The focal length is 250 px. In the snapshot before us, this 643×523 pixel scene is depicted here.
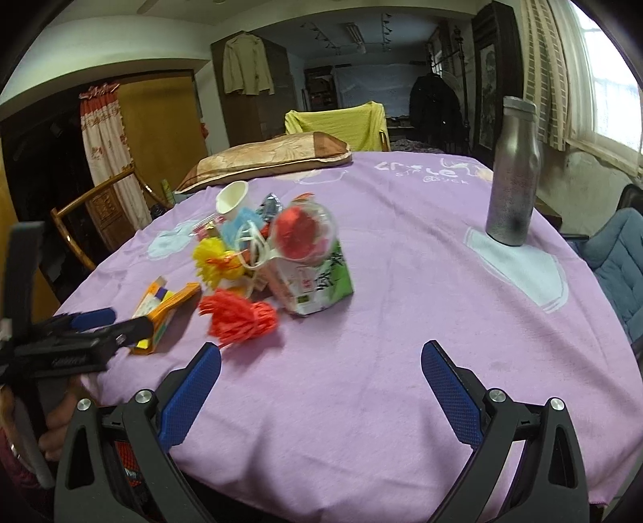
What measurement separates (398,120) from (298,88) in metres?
2.096

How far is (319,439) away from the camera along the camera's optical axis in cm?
13.4

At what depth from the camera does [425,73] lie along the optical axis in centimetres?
326.3

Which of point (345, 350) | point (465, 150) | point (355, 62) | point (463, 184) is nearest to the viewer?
point (345, 350)

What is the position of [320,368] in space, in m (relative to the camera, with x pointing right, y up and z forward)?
(-0.002, -0.072, 0.183)

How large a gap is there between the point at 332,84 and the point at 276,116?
2783mm

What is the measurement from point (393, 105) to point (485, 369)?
517.2 centimetres

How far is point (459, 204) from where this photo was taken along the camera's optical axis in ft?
1.289

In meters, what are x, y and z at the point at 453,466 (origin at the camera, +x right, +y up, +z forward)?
(0.079, -0.115, 0.100)

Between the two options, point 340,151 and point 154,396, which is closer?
point 154,396

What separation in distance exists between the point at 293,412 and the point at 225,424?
0.168 feet

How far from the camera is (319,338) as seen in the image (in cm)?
21.0

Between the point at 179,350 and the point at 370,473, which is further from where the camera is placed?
the point at 179,350

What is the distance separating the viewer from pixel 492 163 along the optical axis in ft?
4.338

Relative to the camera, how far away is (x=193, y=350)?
206 mm

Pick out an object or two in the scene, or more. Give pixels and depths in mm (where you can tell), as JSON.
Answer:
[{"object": "orange carton", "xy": [163, 307], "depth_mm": 211}, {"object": "pillow", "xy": [265, 157], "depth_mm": 710}, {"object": "blue cushioned chair", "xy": [614, 257]}, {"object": "wooden chair", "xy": [91, 202]}, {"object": "metal bottle", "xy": [512, 172], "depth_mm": 229}]

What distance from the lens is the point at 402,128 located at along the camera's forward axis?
364.7cm

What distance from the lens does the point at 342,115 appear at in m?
1.188
